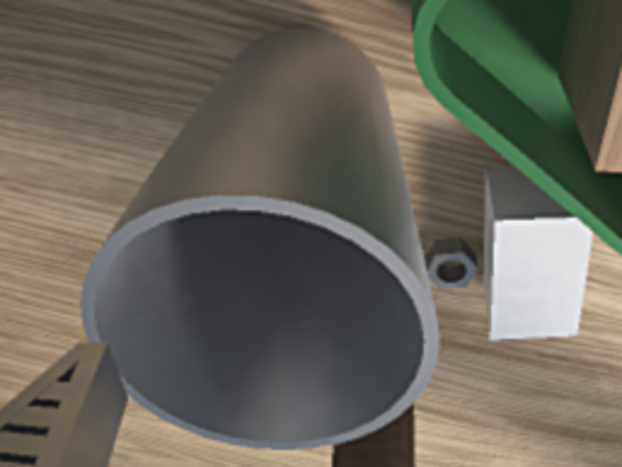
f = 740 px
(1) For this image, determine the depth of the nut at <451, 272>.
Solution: Approximately 10.1 inches
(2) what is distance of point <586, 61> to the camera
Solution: Approximately 6.9 inches
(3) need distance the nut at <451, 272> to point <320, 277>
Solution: Approximately 2.9 inches
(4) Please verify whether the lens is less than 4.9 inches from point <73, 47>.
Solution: No
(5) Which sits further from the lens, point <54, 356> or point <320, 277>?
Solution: Point <54, 356>
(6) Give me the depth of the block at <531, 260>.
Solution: Approximately 8.6 inches
